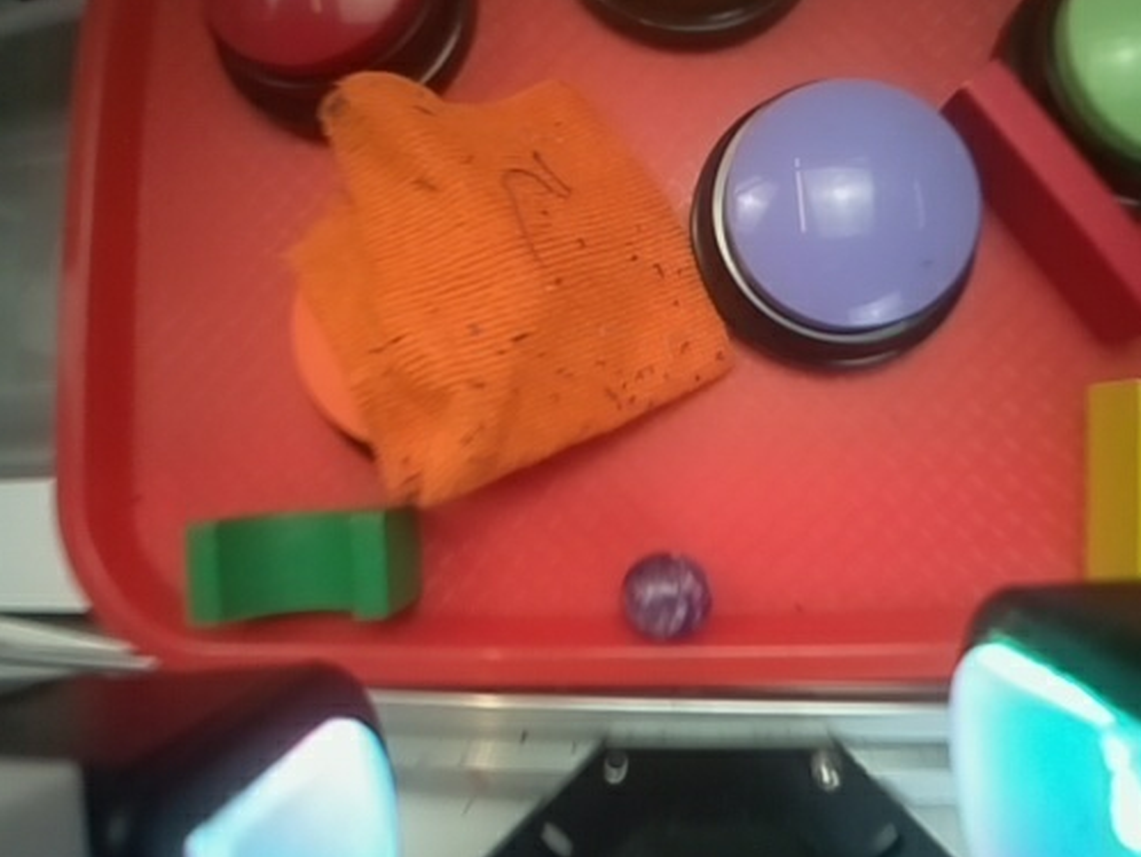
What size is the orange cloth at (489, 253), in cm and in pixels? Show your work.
Physical size ≈ 10.1 cm
Edge pixels: (417, 86), (572, 444)
Size in pixels = sqrt((572 - 417)^2 + (444 - 86)^2) = 390 px
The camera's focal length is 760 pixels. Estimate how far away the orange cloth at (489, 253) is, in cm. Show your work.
Depth = focal length * physical size / size in pixels = 760 * 10.1 / 390 = 19.7 cm
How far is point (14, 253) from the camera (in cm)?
24.6
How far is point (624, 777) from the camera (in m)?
0.212
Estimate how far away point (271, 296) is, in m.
0.240
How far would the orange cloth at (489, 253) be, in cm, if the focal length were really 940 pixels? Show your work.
Depth = focal length * physical size / size in pixels = 940 * 10.1 / 390 = 24.3 cm
